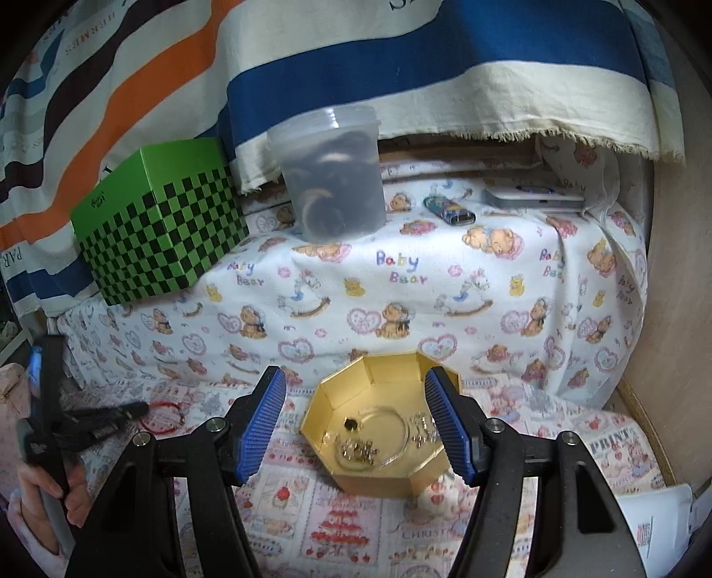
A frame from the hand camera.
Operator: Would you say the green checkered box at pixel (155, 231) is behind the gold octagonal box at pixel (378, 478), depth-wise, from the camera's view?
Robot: yes
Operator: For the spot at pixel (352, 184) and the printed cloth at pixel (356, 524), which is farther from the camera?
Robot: The spot at pixel (352, 184) is further.
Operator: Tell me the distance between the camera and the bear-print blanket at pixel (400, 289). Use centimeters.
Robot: 20.4 centimeters, roughly.
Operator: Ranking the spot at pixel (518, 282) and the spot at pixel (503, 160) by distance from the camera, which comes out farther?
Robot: My answer is the spot at pixel (503, 160).
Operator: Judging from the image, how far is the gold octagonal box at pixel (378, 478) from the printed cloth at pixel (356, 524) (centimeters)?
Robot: 5.0 centimeters
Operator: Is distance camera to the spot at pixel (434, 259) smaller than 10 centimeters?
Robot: no
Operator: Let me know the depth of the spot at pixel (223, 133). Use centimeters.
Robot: Depth: 24.2 centimeters.
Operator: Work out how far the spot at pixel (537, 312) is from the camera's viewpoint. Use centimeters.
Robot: 20.0 centimeters or so.
